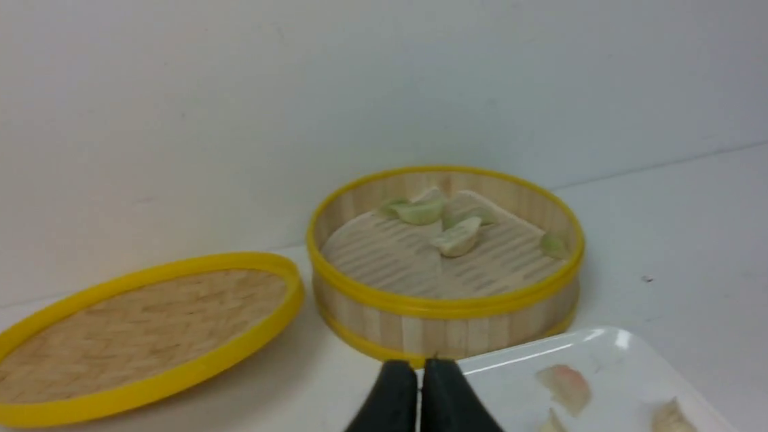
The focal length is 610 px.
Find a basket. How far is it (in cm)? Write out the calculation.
Pixel: (444, 325)
Edges: (313, 270), (585, 253)
Apparent size = sqrt((585 - 313)^2 + (270 - 253)^2) = 273 px
Actual size: about 23.4 cm
Depth = focal length * actual size / apparent size = 610 * 23.4 / 273 = 52.3 cm
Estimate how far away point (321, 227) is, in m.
0.598
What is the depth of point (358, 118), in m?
0.632
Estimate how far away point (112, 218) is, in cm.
58.6
